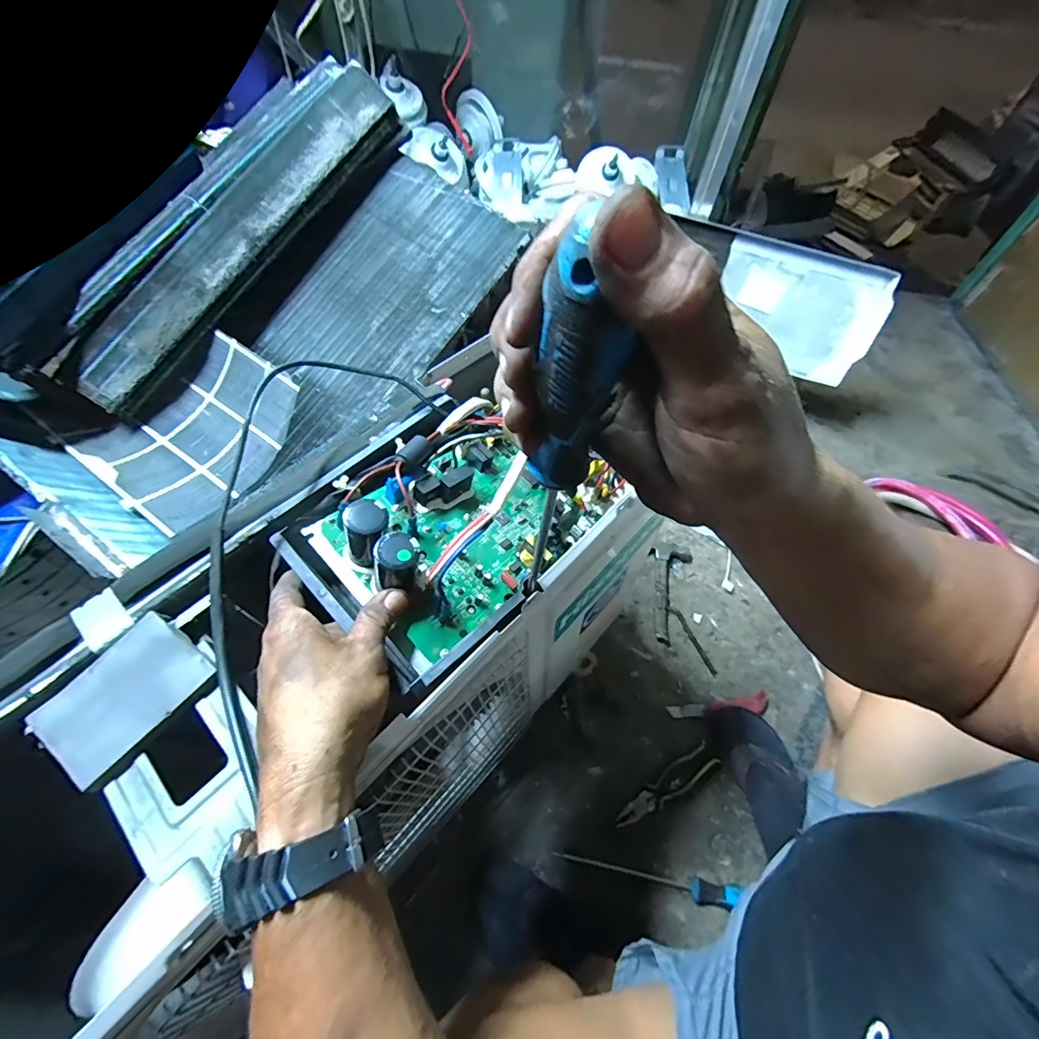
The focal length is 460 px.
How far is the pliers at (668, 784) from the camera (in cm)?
71.8
